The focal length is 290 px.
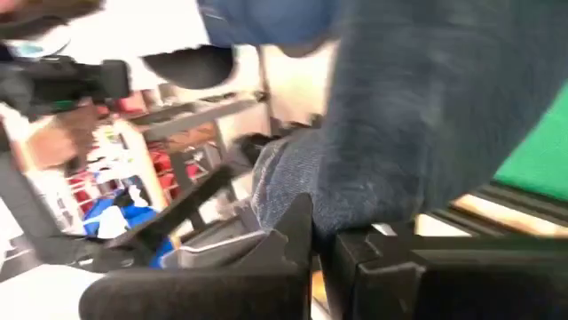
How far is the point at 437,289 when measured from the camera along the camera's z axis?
3.6 cm

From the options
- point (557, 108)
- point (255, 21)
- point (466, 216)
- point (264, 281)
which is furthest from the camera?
point (255, 21)

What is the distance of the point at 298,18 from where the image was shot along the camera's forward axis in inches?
22.89

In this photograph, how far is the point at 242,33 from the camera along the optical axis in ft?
2.210

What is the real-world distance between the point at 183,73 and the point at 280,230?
0.796m

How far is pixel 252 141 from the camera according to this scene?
47.9 centimetres

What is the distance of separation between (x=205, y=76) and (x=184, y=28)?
136mm

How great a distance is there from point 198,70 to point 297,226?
78.7 cm

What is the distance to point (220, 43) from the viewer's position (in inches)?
28.17

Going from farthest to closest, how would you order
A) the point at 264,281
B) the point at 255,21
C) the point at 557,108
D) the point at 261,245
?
the point at 255,21 → the point at 557,108 → the point at 261,245 → the point at 264,281

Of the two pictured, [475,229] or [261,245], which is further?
[475,229]

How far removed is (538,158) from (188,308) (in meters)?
0.364

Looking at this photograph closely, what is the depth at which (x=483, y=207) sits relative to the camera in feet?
1.082

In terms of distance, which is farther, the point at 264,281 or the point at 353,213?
the point at 353,213

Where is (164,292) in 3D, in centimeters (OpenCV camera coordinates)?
(-1.5, 1.6, 3.5)

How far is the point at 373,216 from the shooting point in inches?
3.38

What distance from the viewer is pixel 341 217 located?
78mm

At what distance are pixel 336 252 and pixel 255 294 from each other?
0.047 metres

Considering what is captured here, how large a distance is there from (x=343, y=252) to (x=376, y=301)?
0.017 m

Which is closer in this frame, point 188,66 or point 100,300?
point 100,300

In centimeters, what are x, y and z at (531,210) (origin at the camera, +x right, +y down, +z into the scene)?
(25.4, 5.0, 29.2)

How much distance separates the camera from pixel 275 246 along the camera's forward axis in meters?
0.063

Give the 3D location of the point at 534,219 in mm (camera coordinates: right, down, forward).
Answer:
(258, 59, 292)
